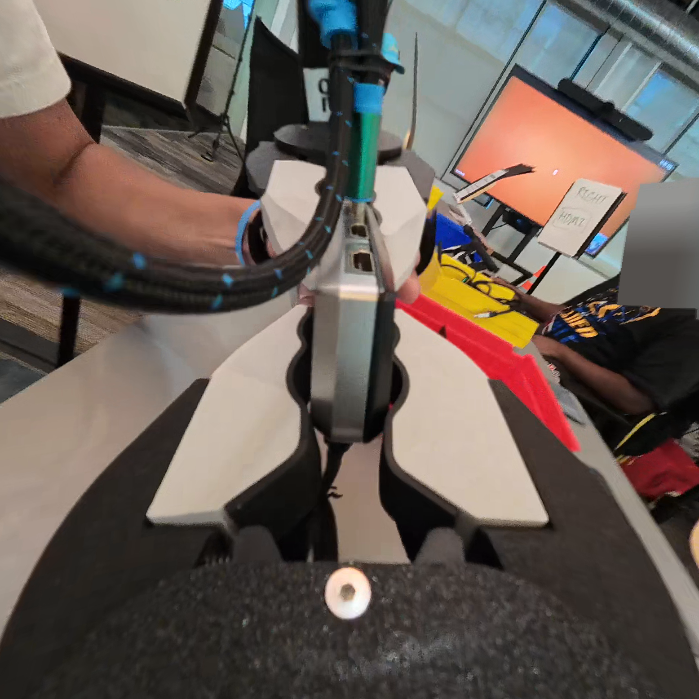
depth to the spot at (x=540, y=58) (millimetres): 4057
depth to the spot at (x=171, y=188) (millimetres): 352
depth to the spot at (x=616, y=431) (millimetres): 1222
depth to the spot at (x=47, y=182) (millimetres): 343
